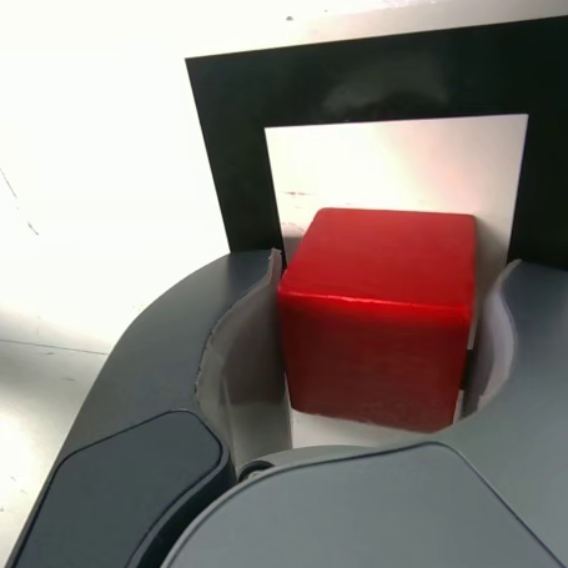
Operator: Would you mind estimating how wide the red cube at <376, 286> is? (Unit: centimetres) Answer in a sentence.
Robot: A grasp on the red cube at <376, 286> requires a jaw opening of about 3.9 cm.
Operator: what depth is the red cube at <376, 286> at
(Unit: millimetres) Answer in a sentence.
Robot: In camera coordinates, the red cube at <376, 286> has a depth of 102 mm.
